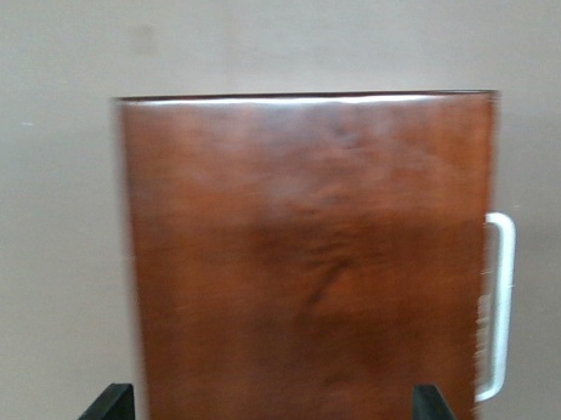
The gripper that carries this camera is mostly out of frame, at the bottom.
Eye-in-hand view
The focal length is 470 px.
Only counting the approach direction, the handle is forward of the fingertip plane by 10.2 inches.
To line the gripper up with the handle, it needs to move 7.4 inches right.
